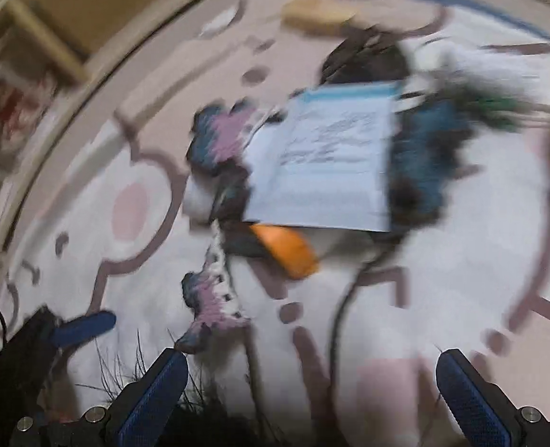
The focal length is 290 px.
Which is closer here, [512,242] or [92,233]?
[512,242]

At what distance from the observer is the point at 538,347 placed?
0.293ft

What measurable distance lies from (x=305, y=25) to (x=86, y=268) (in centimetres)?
28.5

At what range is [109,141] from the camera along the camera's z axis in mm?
226

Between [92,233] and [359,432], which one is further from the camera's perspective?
[92,233]

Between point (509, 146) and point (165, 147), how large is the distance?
249 millimetres

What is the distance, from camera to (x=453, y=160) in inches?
5.22

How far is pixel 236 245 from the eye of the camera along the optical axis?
0.139m

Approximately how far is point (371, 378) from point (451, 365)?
0.148 feet

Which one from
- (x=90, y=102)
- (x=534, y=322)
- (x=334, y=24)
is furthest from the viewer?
(x=90, y=102)

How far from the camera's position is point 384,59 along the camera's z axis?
161mm

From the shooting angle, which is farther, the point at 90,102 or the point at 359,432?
the point at 90,102

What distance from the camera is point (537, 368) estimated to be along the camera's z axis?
8.5 cm

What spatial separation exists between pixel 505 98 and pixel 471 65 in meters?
0.031

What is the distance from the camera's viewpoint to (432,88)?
18.1 centimetres

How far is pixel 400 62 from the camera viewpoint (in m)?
0.172

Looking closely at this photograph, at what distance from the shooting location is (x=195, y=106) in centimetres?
23.3

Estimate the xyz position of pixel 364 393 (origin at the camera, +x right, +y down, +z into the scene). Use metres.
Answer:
(0.040, 0.078, 0.113)

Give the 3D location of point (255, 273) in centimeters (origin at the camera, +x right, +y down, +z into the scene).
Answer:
(-1.1, 2.7, 16.0)

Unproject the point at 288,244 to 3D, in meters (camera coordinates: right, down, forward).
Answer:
(0.006, 0.009, 0.126)

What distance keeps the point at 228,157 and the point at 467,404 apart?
0.490ft

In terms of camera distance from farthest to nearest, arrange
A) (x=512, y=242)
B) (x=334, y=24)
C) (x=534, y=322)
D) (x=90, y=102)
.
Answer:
(x=90, y=102), (x=334, y=24), (x=512, y=242), (x=534, y=322)

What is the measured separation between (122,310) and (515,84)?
299mm
